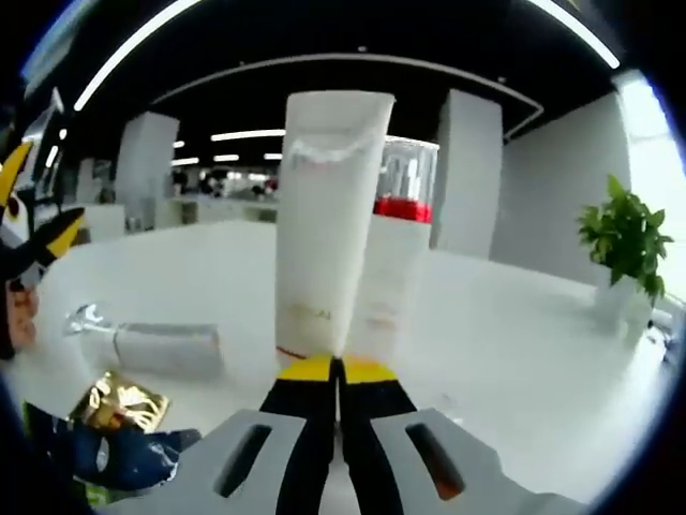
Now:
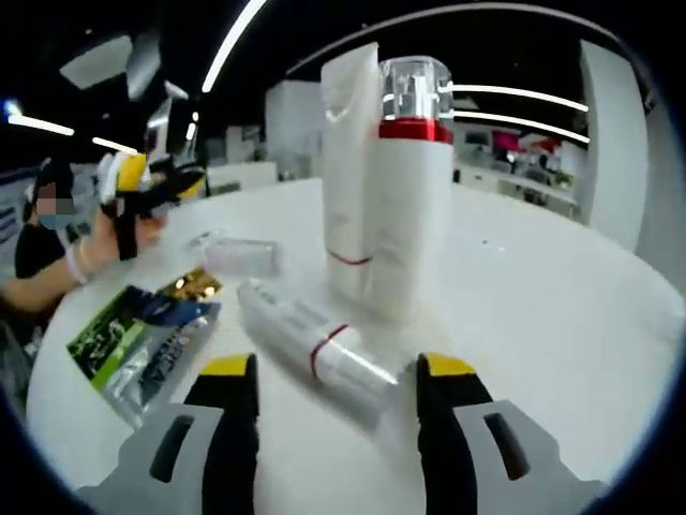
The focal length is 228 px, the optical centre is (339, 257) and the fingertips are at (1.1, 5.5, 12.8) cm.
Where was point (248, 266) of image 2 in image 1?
[189, 366]
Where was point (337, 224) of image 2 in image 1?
[314, 312]
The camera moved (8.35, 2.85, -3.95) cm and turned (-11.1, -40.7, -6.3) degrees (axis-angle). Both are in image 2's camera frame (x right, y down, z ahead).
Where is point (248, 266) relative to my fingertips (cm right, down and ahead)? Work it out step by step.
In image 1: (189, 366)
Lens distortion: too large to triangulate
Estimated depth ≈ 21.2 cm
Right of the camera ≈ -9.0 cm
Down from the camera ≈ 0.9 cm
From the fingertips = (right, down, depth) - fingertips = (-9.0, 0.9, 21.2) - (1.1, 5.5, 12.8) = (-10.1, -4.6, 8.4) cm
Would the fingertips close on that exact spot? no
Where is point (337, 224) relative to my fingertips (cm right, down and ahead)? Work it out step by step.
In image 1: (314, 312)
Lens distortion: small
With the camera's turn undone = (314, 312) rotated by (11.1, 40.7, 6.3) degrees = (489, 278)
Disparity in x = 489 - 337 = 152 px
Pixels from centre = 489 - 339 = 150 px
Depth = (focal length * move right - pixels from centre * move ahead) / disparity = (228 * 8.35 - 150 * (-3.95)) / 152 = (1903.8 - (-592.5)) / 152 = 2496.3 / 152 = 16.4 cm
Right of the camera = (x - centre x) * depth / focal length = (337 - 339) * 16.4 / 228 = -0.1 cm
Down from the camera = (y - centre y) * depth / focal length = (224 - 257) * 16.4 / 228 = -2.4 cm
From the fingertips = (right, down, depth) - fingertips = (-0.1, -2.4, 16.4) - (1.1, 5.5, 12.8) = (-1.2, -7.9, 3.6) cm
Would the fingertips close on that exact spot? no
